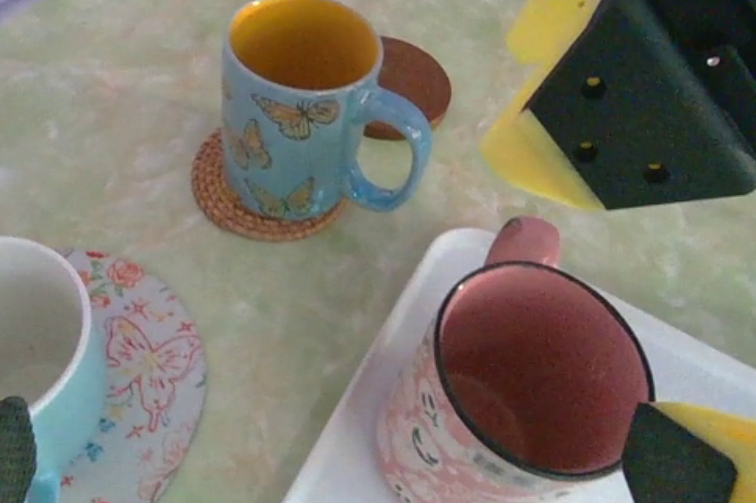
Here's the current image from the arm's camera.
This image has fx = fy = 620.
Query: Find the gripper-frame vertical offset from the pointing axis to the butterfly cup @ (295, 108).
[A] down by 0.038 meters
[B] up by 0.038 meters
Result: A
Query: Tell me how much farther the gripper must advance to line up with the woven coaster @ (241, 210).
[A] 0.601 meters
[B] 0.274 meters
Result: B
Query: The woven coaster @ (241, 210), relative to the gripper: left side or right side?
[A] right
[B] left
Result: B
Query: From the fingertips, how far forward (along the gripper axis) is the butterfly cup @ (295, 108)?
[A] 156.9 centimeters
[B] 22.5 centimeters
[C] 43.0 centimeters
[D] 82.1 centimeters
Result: B
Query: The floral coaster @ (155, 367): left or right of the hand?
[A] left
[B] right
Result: A
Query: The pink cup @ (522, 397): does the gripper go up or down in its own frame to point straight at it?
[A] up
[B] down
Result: B
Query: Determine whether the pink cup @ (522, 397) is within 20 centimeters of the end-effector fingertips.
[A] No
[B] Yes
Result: A
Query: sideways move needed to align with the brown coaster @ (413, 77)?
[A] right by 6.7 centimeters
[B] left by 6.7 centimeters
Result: A
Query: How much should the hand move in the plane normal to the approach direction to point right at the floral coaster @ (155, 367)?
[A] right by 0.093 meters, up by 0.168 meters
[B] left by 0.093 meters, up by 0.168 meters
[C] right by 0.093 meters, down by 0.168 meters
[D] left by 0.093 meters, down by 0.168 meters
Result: D
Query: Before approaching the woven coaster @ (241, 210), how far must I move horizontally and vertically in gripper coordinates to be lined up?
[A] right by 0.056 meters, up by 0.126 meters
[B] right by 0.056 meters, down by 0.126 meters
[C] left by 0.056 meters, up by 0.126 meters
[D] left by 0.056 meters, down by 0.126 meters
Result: D
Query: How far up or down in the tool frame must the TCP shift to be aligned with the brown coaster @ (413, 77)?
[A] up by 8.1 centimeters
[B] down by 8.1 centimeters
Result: B
